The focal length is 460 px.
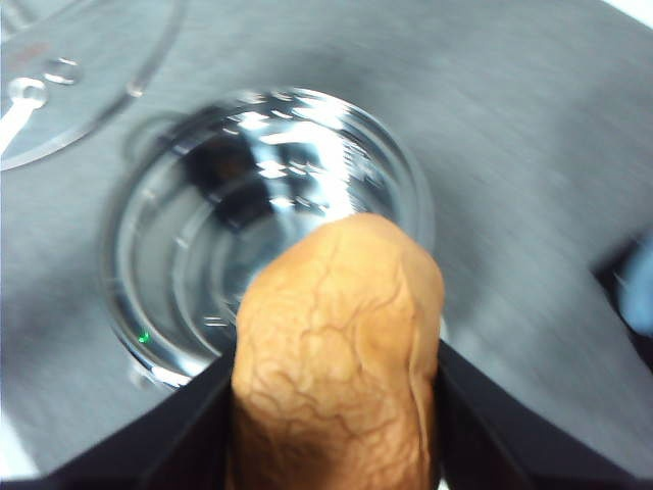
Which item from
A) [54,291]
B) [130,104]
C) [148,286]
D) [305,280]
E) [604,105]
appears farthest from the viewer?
[130,104]

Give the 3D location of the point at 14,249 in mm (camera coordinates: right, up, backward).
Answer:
(-339, -6, -490)

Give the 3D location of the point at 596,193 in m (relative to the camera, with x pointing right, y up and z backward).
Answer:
(0.260, 0.050, -0.463)

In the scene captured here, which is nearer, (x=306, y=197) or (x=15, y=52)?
(x=306, y=197)

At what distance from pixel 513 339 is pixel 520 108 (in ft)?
0.838

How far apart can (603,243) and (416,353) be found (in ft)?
1.389

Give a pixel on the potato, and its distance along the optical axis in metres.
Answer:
[337,357], 0.090 metres

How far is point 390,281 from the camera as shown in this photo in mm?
96

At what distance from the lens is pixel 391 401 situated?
8.9 centimetres

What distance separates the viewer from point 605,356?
0.404 m

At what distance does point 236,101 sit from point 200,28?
29.5 centimetres

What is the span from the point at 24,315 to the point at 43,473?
15.1 centimetres

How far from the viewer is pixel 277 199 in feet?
1.426

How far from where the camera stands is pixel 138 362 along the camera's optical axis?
318 millimetres

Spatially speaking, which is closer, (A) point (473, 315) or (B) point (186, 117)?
(B) point (186, 117)

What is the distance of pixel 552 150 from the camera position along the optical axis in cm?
48.5

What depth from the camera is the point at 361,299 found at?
94mm

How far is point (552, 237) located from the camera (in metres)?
0.449
